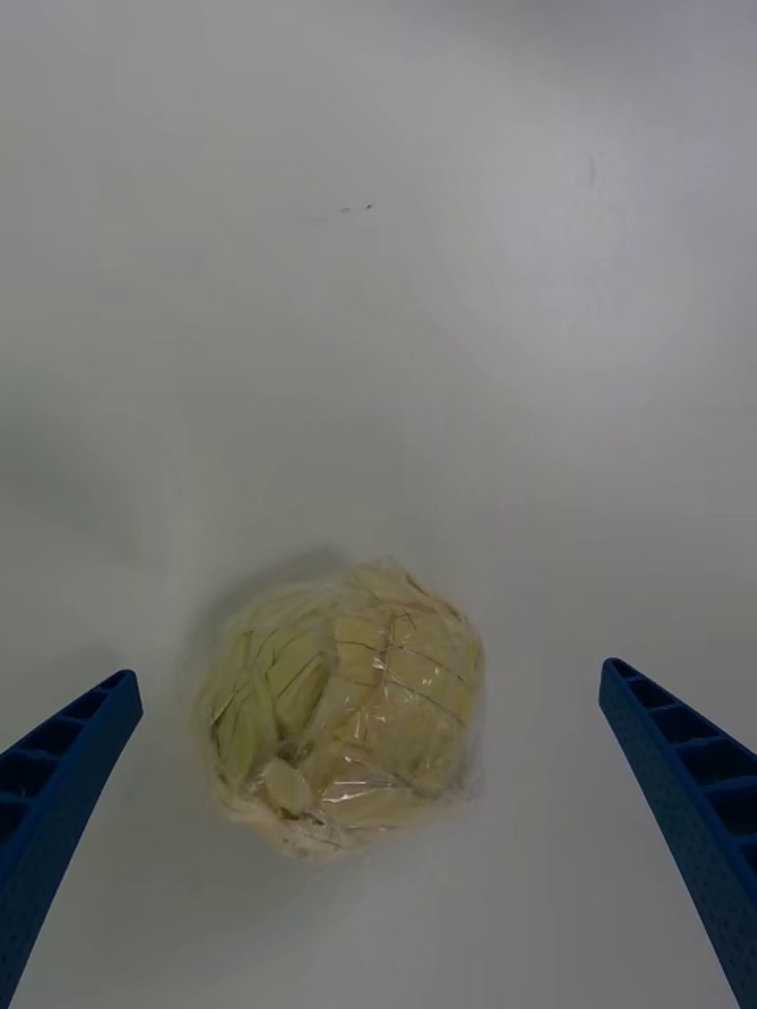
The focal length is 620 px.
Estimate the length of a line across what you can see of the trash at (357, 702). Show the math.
True size ≈ 6.4 cm
Edge pixels: (207, 753), (482, 661)
Apparent size = √((482 − 207)² + (753 − 661)²) = 290 px
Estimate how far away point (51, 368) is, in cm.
17.4
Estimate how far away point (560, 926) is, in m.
0.179
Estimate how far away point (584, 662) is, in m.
0.197
